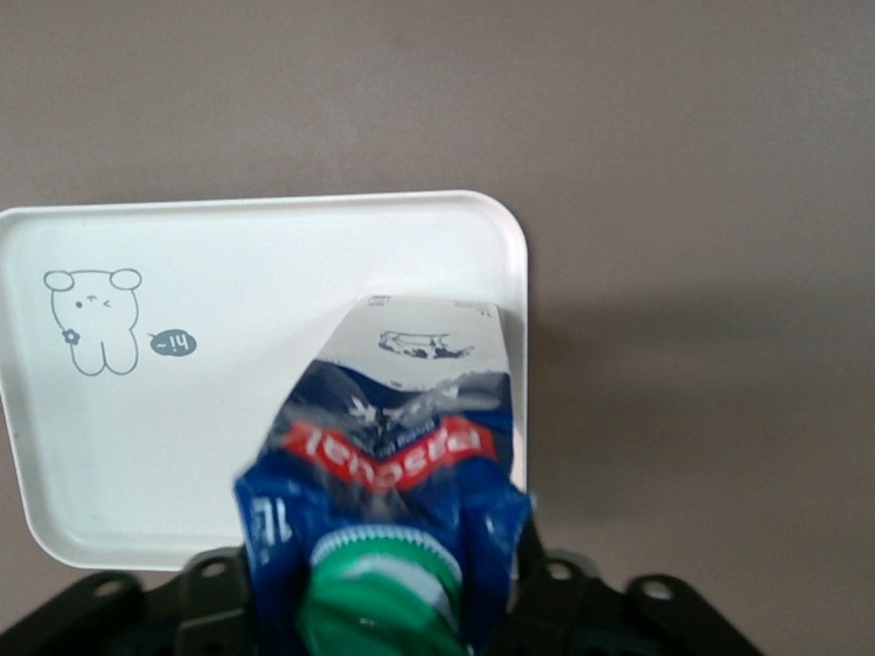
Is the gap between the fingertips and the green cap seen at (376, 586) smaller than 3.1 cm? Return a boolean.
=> false
